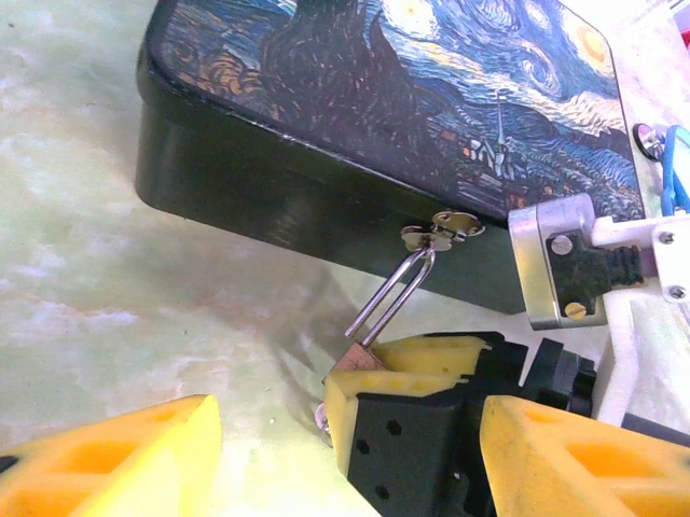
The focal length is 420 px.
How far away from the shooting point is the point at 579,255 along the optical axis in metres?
0.122

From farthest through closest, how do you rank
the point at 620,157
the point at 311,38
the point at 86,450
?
the point at 620,157, the point at 311,38, the point at 86,450

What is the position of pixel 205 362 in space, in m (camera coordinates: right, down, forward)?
(-0.060, 0.045, 0.181)

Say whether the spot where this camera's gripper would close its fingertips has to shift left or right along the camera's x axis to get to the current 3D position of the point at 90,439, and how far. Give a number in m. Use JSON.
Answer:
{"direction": "left", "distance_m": 0.044}

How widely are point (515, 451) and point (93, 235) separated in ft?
0.575

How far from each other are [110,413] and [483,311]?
20.7 centimetres

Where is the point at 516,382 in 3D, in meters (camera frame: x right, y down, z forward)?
(0.067, 0.048, 0.163)

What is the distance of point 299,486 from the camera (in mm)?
183

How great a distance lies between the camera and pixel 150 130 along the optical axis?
0.473ft

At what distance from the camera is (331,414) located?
0.561 ft

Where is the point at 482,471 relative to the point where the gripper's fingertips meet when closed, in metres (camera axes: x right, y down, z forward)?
(0.043, 0.039, 0.040)

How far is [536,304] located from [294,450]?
0.400ft

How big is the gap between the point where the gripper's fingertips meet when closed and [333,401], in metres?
0.081

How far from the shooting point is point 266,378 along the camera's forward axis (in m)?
0.191

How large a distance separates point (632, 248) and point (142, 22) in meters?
0.243

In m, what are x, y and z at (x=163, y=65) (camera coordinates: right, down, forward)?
(-0.052, -0.055, 0.120)

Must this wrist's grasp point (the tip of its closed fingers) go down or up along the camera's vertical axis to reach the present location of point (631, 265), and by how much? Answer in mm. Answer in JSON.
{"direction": "up", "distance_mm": 28}

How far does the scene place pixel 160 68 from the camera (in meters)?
0.119

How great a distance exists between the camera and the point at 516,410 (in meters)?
0.081

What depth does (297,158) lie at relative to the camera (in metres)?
0.140

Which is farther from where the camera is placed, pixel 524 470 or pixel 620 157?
pixel 620 157

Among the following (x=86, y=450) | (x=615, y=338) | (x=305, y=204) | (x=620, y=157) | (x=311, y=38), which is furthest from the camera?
(x=620, y=157)

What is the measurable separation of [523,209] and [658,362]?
0.300m

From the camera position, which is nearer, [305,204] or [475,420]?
[475,420]

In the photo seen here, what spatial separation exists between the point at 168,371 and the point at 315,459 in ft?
0.248

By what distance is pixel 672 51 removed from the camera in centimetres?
58.9

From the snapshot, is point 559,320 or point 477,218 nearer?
point 559,320
